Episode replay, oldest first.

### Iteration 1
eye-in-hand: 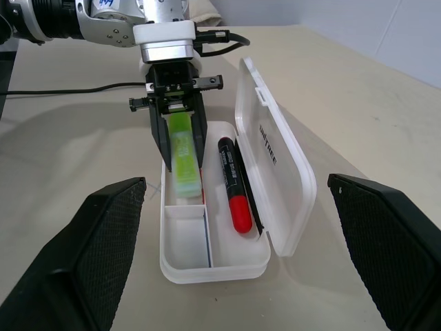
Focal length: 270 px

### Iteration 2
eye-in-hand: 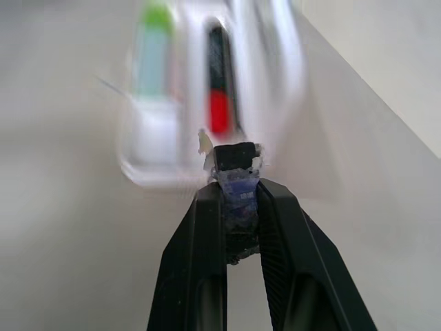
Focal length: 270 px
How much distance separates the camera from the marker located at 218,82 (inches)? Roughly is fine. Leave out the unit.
9

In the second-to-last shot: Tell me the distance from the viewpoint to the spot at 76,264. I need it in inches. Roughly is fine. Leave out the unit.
2

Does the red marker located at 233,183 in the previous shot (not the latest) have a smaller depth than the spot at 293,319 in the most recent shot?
no

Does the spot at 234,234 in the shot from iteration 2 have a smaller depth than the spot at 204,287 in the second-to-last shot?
yes

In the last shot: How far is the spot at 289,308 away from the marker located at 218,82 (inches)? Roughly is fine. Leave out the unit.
7

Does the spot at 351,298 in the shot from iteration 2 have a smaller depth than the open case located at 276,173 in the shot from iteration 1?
yes

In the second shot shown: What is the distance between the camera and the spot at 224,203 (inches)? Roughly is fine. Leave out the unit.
3

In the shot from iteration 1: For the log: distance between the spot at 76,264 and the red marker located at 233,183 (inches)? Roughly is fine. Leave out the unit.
8

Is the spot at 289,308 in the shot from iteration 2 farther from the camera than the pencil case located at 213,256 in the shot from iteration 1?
no

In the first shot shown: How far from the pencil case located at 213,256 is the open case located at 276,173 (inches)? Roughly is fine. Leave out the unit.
3

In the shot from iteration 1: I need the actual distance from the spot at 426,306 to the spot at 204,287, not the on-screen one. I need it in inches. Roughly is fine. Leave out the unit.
6

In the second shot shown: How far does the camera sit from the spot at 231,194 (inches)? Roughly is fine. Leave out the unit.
3

